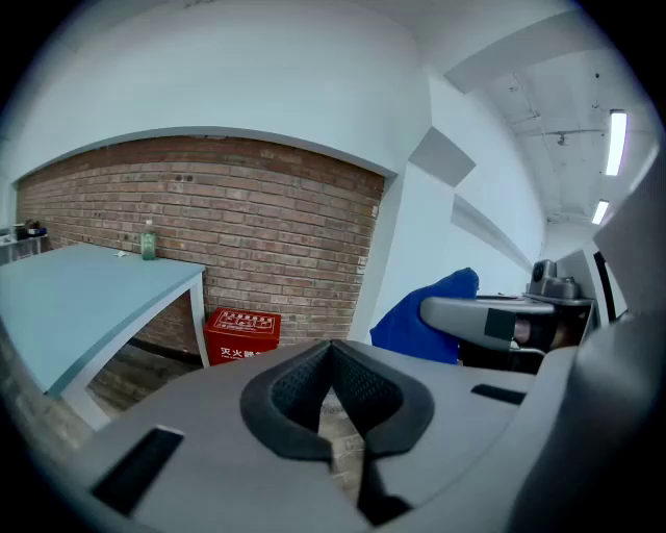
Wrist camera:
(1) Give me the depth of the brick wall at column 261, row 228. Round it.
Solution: 30 inches
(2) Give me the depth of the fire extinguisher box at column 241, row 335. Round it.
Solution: 24 inches
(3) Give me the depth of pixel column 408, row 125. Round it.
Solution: 26 inches
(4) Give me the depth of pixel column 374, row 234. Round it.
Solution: 37 inches
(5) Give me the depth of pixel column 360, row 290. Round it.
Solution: 40 inches
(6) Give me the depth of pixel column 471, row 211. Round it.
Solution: 40 inches
